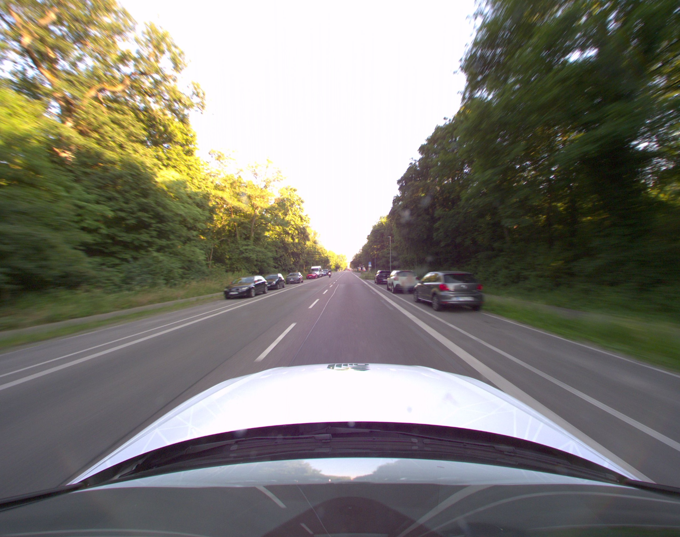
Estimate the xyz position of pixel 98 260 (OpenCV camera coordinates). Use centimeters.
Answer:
(-1453, -39, 1501)

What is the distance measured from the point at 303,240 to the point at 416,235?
1500 inches

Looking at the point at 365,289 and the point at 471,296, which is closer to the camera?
the point at 471,296

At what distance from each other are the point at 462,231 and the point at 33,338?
2240 cm

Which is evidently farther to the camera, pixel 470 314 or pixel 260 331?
pixel 470 314

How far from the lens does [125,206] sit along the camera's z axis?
16.8 m

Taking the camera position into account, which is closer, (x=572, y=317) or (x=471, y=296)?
(x=572, y=317)

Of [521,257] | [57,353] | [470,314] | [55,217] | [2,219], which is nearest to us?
[57,353]

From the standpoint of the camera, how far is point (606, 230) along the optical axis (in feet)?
35.7

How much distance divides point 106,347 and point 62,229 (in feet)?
37.4

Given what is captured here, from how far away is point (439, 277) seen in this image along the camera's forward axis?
30.1 feet

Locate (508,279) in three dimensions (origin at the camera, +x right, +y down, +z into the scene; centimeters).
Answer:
(988, 73, 1536)

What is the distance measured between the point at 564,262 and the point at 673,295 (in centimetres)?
605

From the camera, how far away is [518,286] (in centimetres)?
1459

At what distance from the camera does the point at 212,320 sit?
8546 mm

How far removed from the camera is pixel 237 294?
15.6m

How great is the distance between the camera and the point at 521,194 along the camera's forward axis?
11293 mm

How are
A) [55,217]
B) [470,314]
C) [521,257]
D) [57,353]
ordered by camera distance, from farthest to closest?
[521,257]
[55,217]
[470,314]
[57,353]

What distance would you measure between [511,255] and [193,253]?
82.7ft

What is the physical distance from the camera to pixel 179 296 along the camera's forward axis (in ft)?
58.1

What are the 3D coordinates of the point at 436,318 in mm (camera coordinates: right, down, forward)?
(2765, 1550, 7686)

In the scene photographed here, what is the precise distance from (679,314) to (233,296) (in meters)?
18.3

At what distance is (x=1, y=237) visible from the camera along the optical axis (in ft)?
32.3
